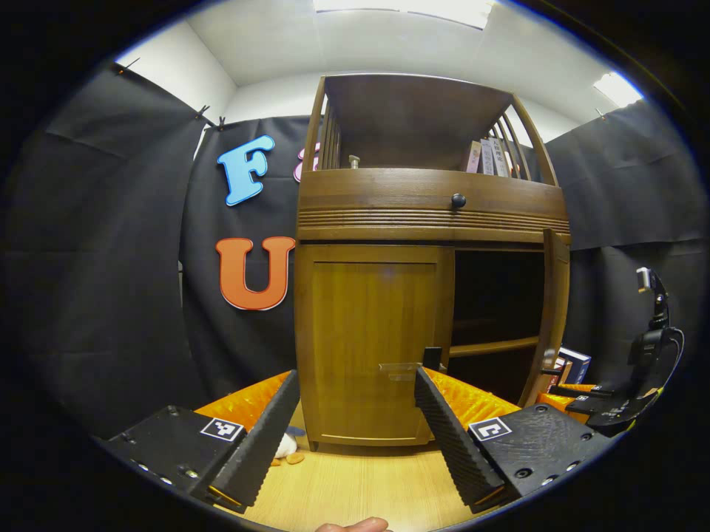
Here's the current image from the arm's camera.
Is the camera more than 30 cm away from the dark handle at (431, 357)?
Yes.

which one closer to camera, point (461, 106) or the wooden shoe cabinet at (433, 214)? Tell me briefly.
the wooden shoe cabinet at (433, 214)

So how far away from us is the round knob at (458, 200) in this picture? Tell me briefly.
Roughly 34.4 cm.

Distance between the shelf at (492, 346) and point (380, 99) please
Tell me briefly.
Roughly 79.3 cm.

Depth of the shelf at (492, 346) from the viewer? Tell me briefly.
Approximately 36.5 cm.

